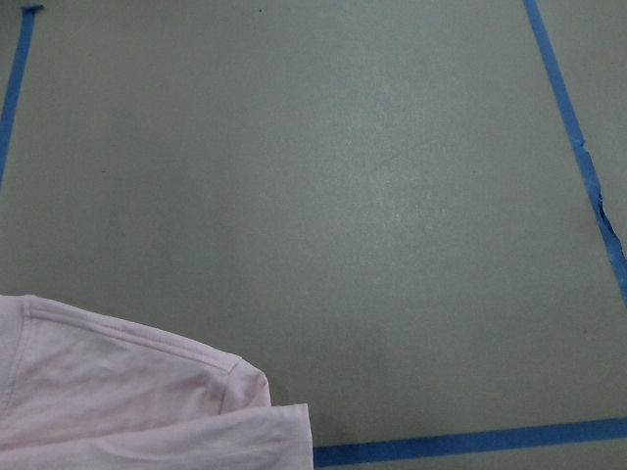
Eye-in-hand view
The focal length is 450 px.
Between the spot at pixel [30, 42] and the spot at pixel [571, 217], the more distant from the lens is the spot at pixel [30, 42].
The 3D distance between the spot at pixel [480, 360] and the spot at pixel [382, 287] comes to 0.068 meters.
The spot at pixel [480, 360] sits 0.257 meters from the camera.
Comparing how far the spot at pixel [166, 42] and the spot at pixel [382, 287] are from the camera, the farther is the spot at pixel [166, 42].
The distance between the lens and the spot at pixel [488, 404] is 0.248 meters.
